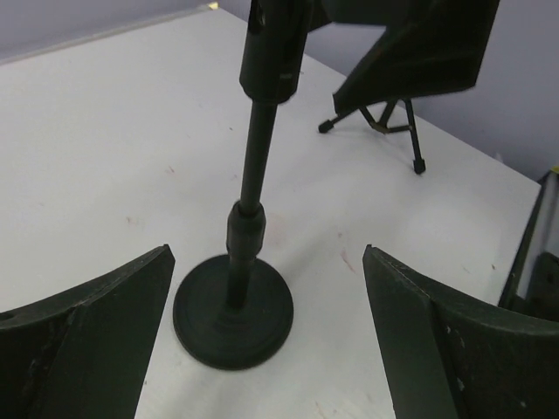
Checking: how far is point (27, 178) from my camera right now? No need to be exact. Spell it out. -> Three hundred seventy-one millimetres
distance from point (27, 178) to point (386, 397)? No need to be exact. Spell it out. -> Four hundred twenty-seven millimetres
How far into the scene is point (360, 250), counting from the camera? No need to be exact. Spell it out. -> Three hundred ninety millimetres
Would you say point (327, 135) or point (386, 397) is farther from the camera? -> Point (327, 135)
